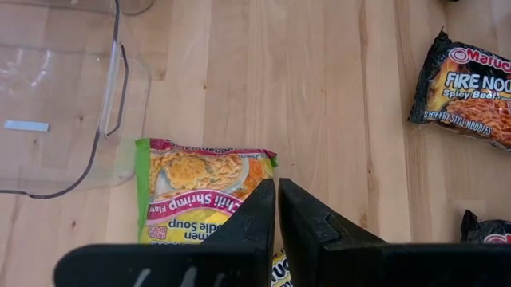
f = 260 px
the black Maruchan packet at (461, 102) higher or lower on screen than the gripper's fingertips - Higher
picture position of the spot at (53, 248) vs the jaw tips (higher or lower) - Lower
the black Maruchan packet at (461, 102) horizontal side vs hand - Right
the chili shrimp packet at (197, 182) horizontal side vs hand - Left
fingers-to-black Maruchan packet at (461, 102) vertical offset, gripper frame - Up by 0.004 meters
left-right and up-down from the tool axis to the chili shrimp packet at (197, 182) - Left by 0.067 meters, down by 0.061 meters
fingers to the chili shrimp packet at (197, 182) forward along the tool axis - 0.121 meters
